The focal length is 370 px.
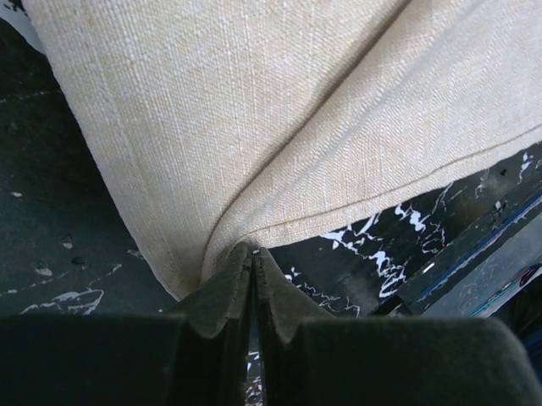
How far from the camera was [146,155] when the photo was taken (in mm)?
98

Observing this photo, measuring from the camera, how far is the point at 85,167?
0.315 feet

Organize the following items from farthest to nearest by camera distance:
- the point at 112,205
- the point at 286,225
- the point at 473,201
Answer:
the point at 473,201, the point at 286,225, the point at 112,205

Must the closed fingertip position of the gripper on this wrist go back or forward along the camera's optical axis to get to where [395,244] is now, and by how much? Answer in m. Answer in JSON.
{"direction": "forward", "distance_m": 0.094}

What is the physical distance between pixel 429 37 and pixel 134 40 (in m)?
0.092

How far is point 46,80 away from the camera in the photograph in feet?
0.258

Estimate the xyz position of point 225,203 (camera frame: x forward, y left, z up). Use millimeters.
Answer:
(128, 16, 0)

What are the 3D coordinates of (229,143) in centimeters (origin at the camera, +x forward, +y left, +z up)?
(11.4, 1.3, 1.8)

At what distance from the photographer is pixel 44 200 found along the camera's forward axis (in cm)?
9.6

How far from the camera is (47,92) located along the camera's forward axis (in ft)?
0.263

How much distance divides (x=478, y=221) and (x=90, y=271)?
0.978 feet

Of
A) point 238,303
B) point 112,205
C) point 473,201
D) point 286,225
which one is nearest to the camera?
point 238,303

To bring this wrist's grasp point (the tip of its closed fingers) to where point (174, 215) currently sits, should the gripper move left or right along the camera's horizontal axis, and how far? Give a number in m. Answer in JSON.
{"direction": "left", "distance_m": 0.023}

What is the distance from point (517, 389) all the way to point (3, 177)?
10.4 cm

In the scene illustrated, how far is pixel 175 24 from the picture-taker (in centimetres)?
8.3

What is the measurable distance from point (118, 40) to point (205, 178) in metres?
0.049

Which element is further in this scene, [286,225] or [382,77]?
[286,225]

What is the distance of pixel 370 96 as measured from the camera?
122mm

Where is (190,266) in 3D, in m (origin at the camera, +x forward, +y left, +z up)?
(0.134, 0.030, -0.024)

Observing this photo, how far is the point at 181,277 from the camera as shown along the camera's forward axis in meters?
0.133

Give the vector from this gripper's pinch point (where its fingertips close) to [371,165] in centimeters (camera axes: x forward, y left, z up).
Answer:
(0.2, -4.9, 3.4)

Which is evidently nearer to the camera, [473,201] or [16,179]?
[16,179]

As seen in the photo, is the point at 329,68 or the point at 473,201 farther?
the point at 473,201

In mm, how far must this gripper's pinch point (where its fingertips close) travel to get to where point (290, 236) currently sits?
17

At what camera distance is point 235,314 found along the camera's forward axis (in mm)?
78

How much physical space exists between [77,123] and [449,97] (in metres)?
0.137
